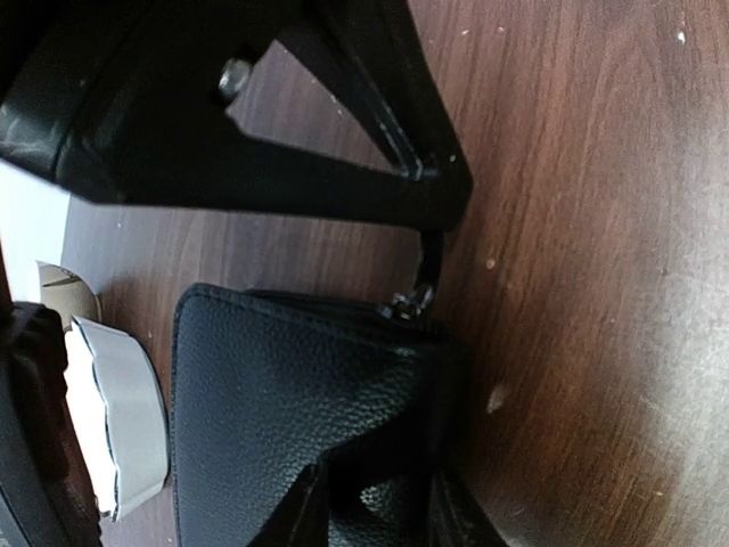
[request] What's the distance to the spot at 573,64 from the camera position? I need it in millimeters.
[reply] ~86 millimeters
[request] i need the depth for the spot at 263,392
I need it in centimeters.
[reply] ~10.6 centimeters
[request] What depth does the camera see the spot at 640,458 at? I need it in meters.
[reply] ~0.074 meters
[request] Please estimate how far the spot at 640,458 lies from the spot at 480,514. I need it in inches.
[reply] ~1.8 inches
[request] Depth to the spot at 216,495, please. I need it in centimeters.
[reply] ~12.0 centimeters
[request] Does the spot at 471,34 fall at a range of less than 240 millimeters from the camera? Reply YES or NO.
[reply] YES
